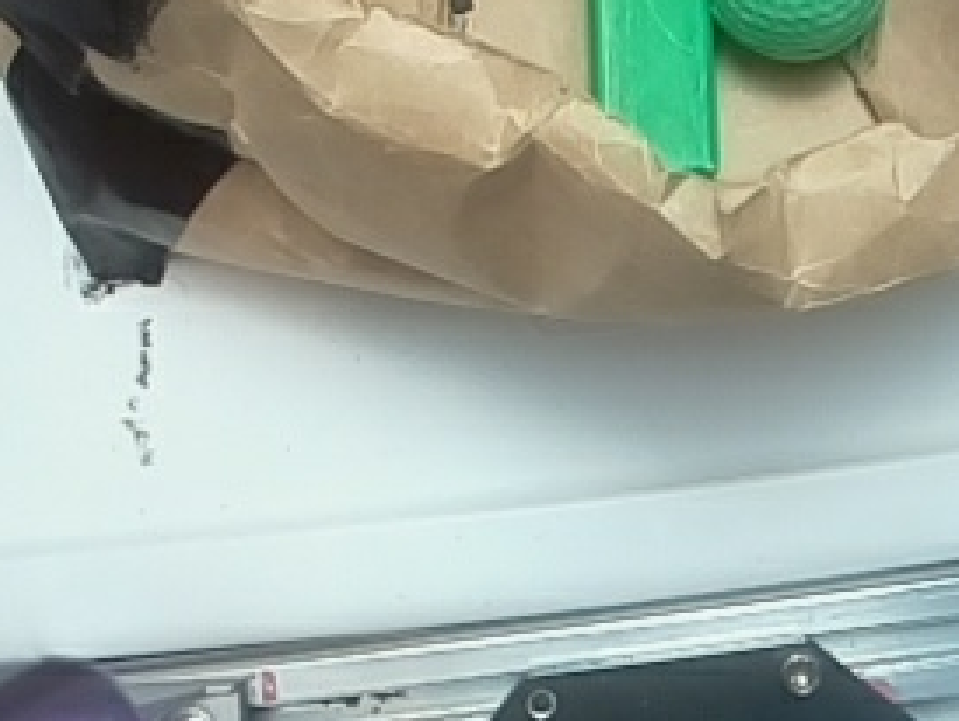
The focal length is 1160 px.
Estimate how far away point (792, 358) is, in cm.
29.1
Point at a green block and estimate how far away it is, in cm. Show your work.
Position in the image: (649, 36)
Opposite edges: (588, 52), (714, 48)
Apparent size = sqrt((714 - 588)^2 + (52 - 48)^2) = 126 px
Real size: about 3.1 cm
Depth = focal length * real size / apparent size = 1160 * 3.1 / 126 = 28.5 cm
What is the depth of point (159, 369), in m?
0.29
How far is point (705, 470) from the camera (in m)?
0.29
